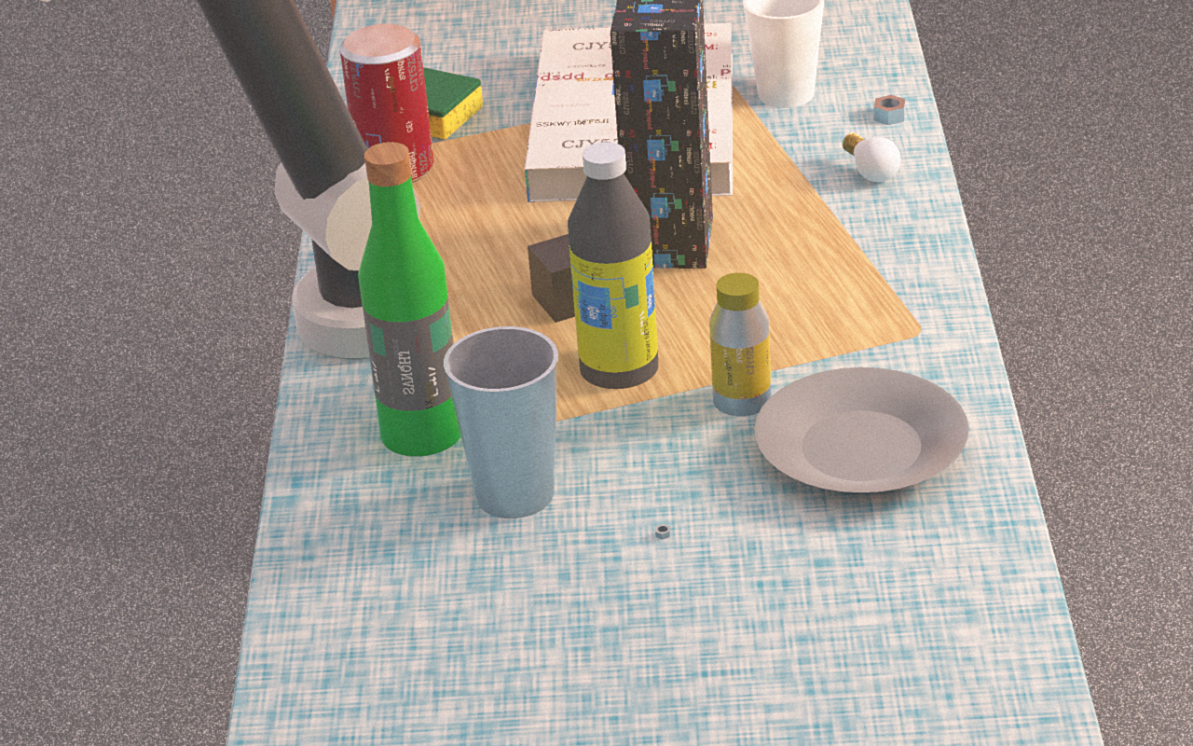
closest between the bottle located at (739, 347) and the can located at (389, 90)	bottle
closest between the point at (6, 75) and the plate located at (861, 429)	plate located at (861, 429)
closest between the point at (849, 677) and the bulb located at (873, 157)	point at (849, 677)
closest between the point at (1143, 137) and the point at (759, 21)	point at (759, 21)
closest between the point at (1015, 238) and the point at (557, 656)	point at (557, 656)
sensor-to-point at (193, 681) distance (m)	2.82
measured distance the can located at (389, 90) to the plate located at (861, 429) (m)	0.53
